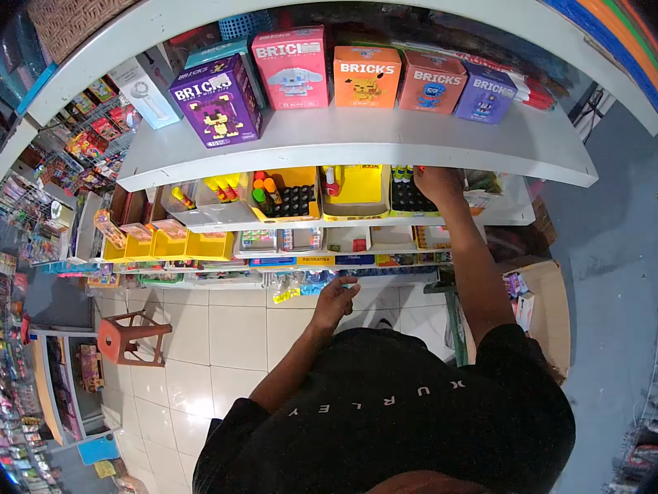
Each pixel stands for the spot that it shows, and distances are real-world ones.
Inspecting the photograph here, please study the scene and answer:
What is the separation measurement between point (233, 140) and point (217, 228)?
318mm

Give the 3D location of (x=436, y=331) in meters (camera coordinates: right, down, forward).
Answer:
(0.653, 0.511, 1.386)

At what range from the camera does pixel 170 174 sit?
0.317 metres

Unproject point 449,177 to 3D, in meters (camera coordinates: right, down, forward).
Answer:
(0.200, -0.116, 0.378)

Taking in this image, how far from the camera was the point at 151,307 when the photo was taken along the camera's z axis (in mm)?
1489

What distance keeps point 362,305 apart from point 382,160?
4.034 ft

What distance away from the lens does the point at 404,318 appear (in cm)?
142.8

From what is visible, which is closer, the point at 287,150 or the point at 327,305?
the point at 287,150

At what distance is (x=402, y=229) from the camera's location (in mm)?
831

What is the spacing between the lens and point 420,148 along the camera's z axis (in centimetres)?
30.0

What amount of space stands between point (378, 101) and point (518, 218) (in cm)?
49.8

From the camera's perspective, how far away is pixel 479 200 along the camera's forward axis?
17.55 inches

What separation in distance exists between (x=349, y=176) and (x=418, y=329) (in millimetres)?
1189

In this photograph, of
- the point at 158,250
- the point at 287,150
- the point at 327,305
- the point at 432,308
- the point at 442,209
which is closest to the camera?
the point at 287,150

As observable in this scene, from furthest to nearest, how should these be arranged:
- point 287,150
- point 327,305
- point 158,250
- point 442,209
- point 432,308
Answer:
point 432,308 > point 158,250 > point 327,305 > point 442,209 > point 287,150

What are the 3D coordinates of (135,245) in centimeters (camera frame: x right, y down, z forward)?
(-81.4, -1.1, 83.9)

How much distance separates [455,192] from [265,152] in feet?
1.006

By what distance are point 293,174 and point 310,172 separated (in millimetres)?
37

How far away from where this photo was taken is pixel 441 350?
1.317 meters

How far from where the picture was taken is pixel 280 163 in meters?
0.317

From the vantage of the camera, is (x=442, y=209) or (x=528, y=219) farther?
(x=528, y=219)

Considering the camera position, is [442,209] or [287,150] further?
[442,209]

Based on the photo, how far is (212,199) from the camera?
0.532 metres
